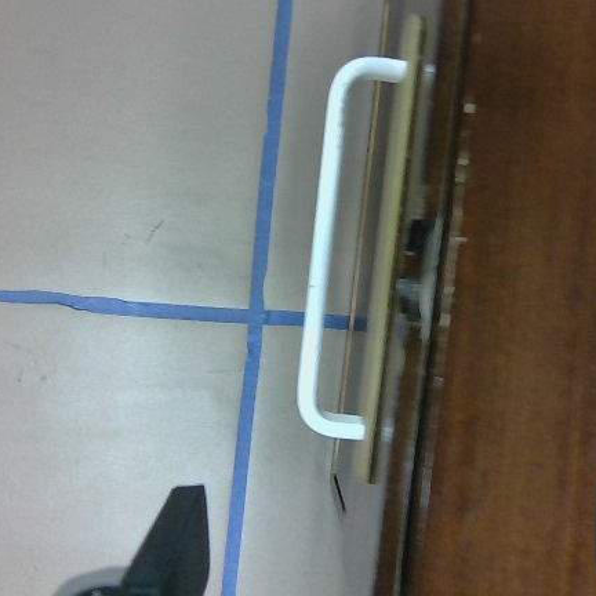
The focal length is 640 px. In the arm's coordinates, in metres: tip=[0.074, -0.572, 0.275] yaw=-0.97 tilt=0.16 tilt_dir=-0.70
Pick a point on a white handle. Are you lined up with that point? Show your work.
White handle: at (346, 426)
Going straight down, the gripper lands at: (305, 324)
Offset right in the image ≈ 0.008 m
Offset up in the image ≈ -0.029 m
Image right, in the arm's axes = (cos(yaw), sin(yaw)) = (cos(-0.97), sin(-0.97)) = (0.565, -0.825)
Image up, in the arm's axes = (-sin(yaw), cos(yaw)) = (0.825, 0.565)
Move = offset right × image right + offset up × image up = 0.008 × (0.565, -0.825) + (-0.029) × (0.825, 0.565) = (-0.019, -0.023) m
Target = tip + move = (0.074, -0.572) + (-0.019, -0.023) = (0.055, -0.595) m
Length of the move = √((-0.019)² + (-0.023)²) = 0.030 m
Lined up (within 0.02 m)? 0.030 ≥ 0.02, so no
